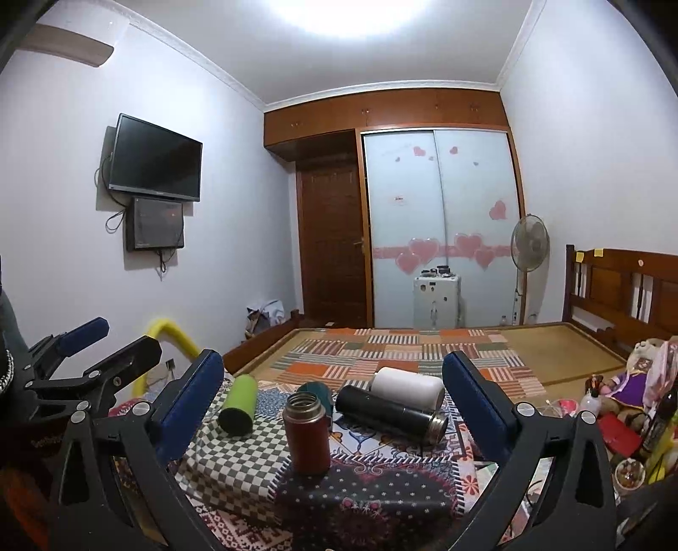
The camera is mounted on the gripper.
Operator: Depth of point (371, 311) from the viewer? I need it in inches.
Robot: Roughly 96.2in from the viewpoint.
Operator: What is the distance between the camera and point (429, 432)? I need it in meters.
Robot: Roughly 0.334m from the viewpoint.
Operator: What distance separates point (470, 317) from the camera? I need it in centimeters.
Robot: It's roughly 217.3cm from the lens.
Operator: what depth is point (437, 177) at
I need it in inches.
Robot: Its depth is about 83.4in.
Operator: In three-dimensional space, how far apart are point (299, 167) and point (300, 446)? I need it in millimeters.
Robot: roughly 3270mm
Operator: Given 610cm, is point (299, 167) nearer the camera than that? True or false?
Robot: True
